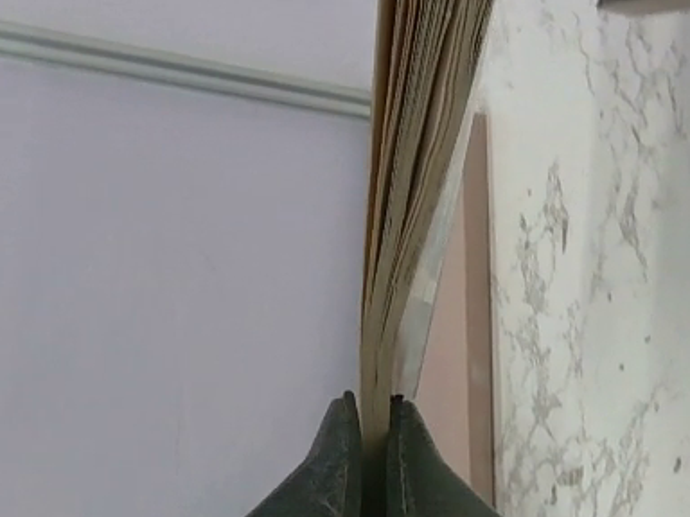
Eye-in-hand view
distance from point (x=338, y=358) to point (x=144, y=413) (cm)	23.8
camera-to-point (x=568, y=24) distance (cm)	43.5
Distance (point (x=241, y=79), point (x=568, y=24)) (cm)	52.1
point (x=108, y=160) distance to camera (cm)	84.7
point (x=338, y=358) depth (from camera) (cm)	87.5
